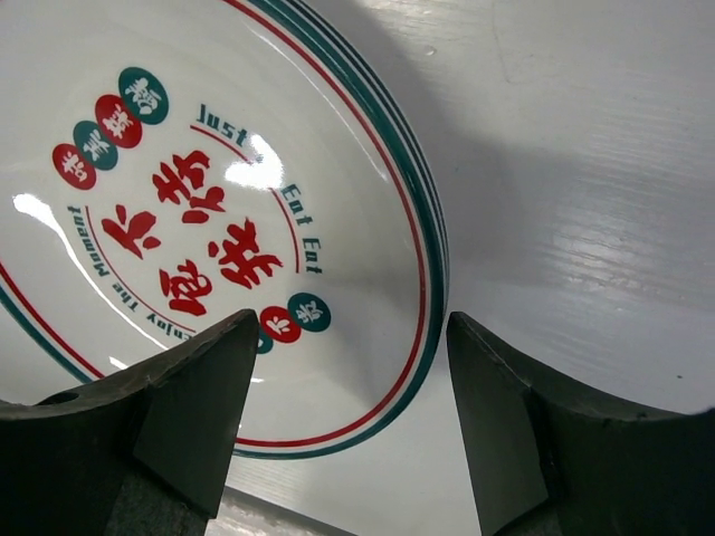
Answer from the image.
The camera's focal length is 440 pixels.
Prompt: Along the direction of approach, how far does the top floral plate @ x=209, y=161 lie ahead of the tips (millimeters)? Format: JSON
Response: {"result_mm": 41}

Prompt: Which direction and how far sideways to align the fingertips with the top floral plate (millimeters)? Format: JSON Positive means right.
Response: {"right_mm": -48}

